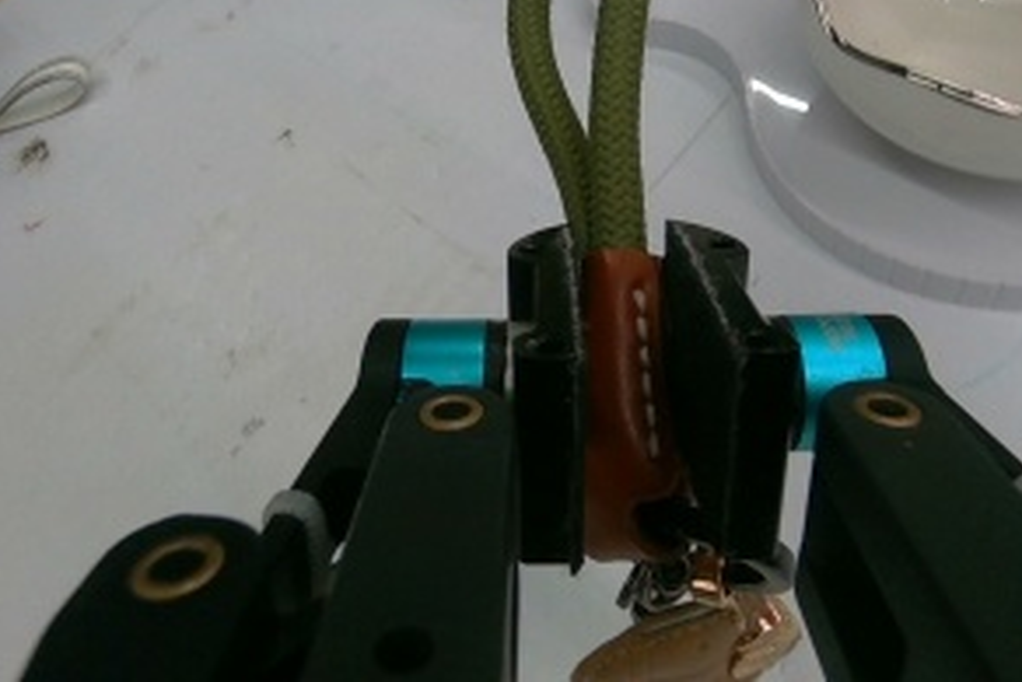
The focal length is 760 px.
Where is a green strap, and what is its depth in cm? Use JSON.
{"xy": [617, 190], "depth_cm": 10.8}
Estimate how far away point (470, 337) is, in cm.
8.6
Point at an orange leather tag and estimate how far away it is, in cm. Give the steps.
Pixel: (631, 463)
Edges: (635, 250), (635, 557)
Apparent size = 557 - 250 = 307 px
Actual size ~ 4.0 cm
Distance from the camera = focal length * actual size / apparent size = 760 * 4.0 / 307 = 9.9 cm
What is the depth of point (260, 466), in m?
0.266
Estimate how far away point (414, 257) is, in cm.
29.8
